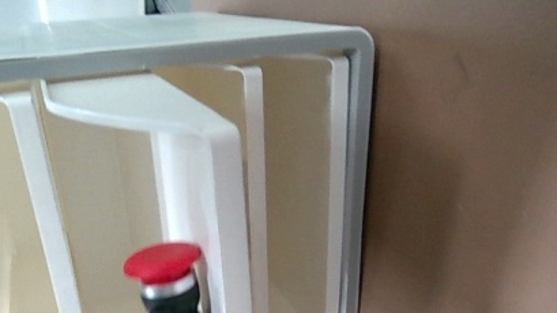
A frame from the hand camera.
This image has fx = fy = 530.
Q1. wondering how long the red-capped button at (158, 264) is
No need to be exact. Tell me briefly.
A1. 3 centimetres end to end.

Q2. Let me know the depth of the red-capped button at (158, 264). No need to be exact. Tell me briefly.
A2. It's 25 centimetres away.

